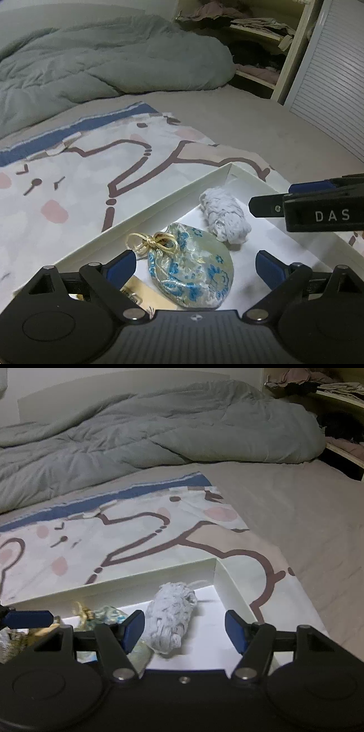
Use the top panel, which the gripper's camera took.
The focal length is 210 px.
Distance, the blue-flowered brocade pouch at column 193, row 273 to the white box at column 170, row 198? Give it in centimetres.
~8.9 centimetres
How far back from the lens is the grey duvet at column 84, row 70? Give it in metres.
~0.505 metres
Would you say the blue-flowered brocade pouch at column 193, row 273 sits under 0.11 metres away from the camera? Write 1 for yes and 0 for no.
0
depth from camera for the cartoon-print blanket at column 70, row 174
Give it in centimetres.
~28.8 centimetres
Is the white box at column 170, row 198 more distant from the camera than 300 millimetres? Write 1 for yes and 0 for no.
0
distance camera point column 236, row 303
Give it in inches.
~7.2 inches
